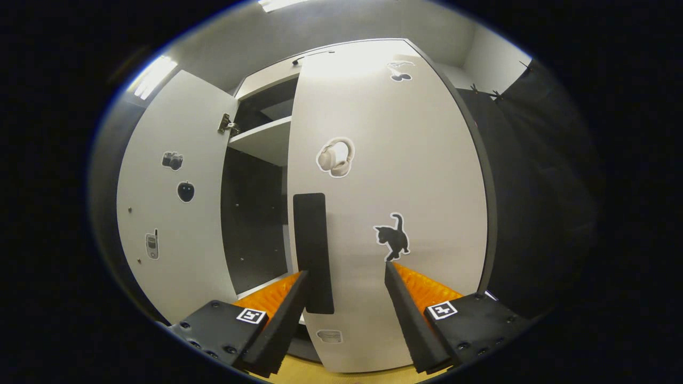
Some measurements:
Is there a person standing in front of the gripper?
No, nobody is there.
From the camera, how far is the spot at <214, 101>? I need it in cm. Round it.
26 centimeters.
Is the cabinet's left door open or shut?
The left door is swung open, showing a shelf inside.
Which one is more distant from the lens: the spot at <349, 293> or the spot at <222, 94>?
The spot at <222, 94>.
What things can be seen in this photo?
A pale cabinet with stickers on its doors, a dark curtain-like covering, ceiling lights and a black and orange gripper.
Which lies at the greater depth: the spot at <236, 190> or the spot at <323, 325>?
The spot at <236, 190>.
Is the spot at <366, 68> or is the point @ <314, 251> the farther one from the camera?
The spot at <366, 68>.
